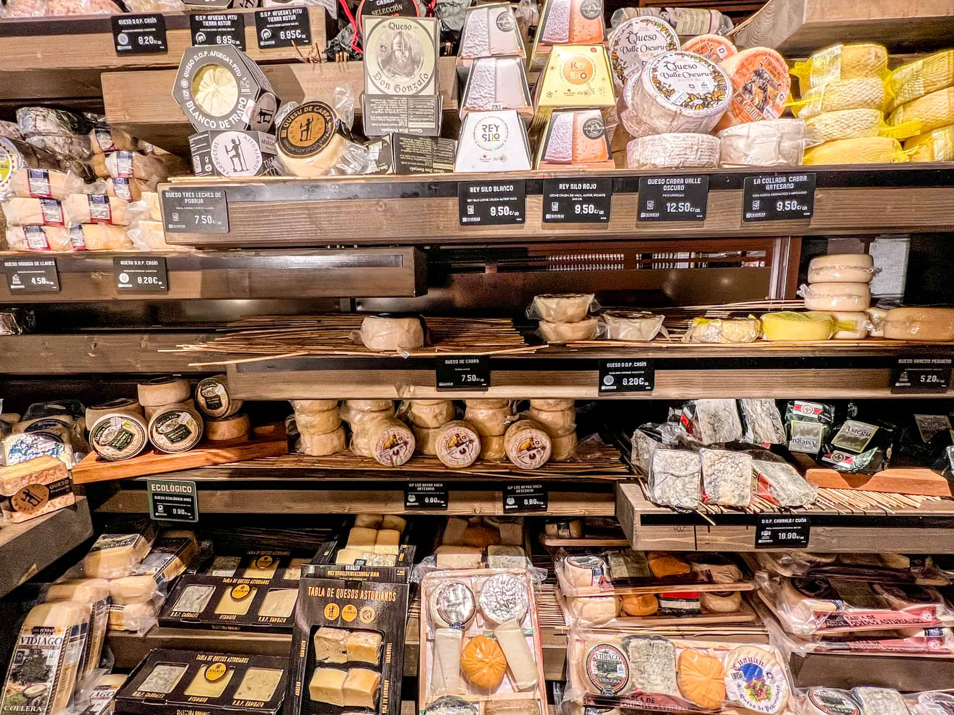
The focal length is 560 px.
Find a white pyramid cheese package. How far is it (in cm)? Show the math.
Location: (492, 143)
Endpoints: (457, 147), (526, 139)
Apparent span = √((526 - 457)² + (147 - 139)²) = 69 px
Physical span ≈ 9.6 cm
Depth = focal length × physical span / apparent span = 560 × 9.6 / 69 = 77.9 cm
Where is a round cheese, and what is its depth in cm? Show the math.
Location: (837, 296)
Endpoints: (802, 294), (870, 297)
Apparent span = √((870 - 802)² + (297 - 294)²) = 68 px
Physical span ≈ 9.9 cm
Depth = focal length × physical span / apparent span = 560 × 9.9 / 68 = 81.5 cm
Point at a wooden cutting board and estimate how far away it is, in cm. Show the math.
Location: (185, 460)
Endpoints: (73, 476), (286, 439)
Apparent span = √((286 - 73)² + (476 - 439)²) = 216 px
Physical span ≈ 36.8 cm
Depth = focal length × physical span / apparent span = 560 × 36.8 / 216 = 95.4 cm
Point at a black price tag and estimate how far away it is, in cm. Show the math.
Location: (779, 197)
Endpoints: (742, 202), (814, 192)
Apparent span = √((814 - 742)² + (202 - 192)²) = 73 px
Physical span ≈ 9.2 cm
Depth = focal length × physical span / apparent span = 560 × 9.2 / 73 = 70.6 cm
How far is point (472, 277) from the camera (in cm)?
107.7
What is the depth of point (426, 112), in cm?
79.0
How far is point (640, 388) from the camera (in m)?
0.823
